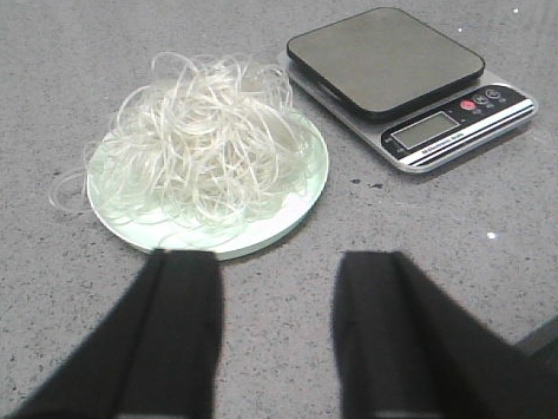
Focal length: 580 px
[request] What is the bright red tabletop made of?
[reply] The surface is speckled grey, not red.
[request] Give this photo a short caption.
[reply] Noodles beside a digital scale
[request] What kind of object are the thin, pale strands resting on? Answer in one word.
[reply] Plate
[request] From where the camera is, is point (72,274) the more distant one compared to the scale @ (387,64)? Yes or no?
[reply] No.
